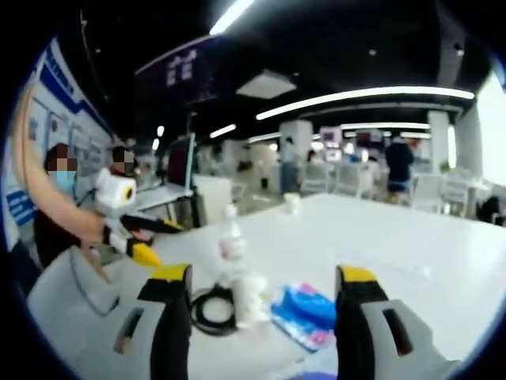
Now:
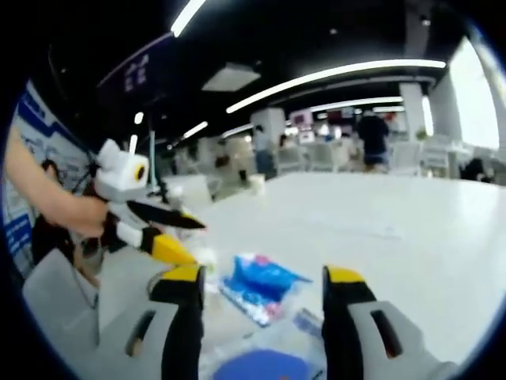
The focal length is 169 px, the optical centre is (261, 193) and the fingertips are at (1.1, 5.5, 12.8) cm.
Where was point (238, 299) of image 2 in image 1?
[287, 327]
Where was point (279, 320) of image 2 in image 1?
[326, 346]
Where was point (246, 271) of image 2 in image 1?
[294, 300]
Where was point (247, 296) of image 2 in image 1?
[295, 324]
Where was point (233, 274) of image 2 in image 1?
[282, 302]
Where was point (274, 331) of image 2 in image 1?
[322, 355]
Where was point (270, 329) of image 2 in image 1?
[319, 354]
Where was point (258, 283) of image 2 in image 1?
[306, 311]
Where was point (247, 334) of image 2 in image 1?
[298, 359]
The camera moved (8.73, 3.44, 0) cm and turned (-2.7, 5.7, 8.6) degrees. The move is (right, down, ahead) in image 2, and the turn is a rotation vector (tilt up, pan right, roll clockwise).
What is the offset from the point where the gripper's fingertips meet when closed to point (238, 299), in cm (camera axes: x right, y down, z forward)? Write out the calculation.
Match in image 1: (287, 327)
Lens distortion: too large to triangulate
Estimated depth ≈ 22.2 cm
Right of the camera ≈ -3.5 cm
Down from the camera ≈ 16.5 cm
From the fingertips = (right, down, depth) - fingertips = (-3.5, 16.5, 22.2) - (1.1, 5.5, 12.8) = (-4.6, 11.0, 9.4) cm
If I closed now, would that point be between the fingertips? no
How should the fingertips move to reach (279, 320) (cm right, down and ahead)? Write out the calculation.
Match in image 1: (326, 346)
Lens distortion: too large to triangulate
Estimated depth ≈ 17.2 cm
Right of the camera ≈ 2.4 cm
Down from the camera ≈ 16.4 cm
From the fingertips = (right, down, depth) - fingertips = (2.4, 16.4, 17.2) - (1.1, 5.5, 12.8) = (1.3, 10.9, 4.4) cm
If I closed now, would that point be between the fingertips? no
